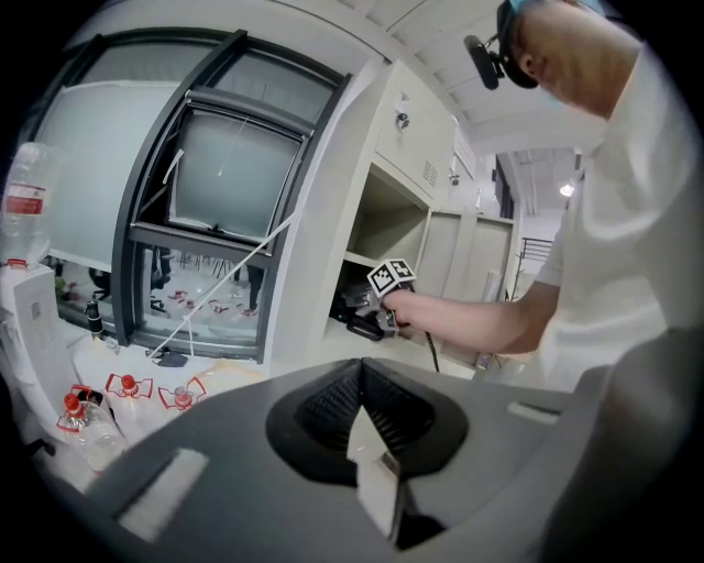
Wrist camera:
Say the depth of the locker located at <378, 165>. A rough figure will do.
Close to 34 centimeters.
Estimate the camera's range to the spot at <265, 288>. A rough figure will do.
It's 90 centimeters away.
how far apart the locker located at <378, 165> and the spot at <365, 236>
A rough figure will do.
About 41 centimeters, straight-line.
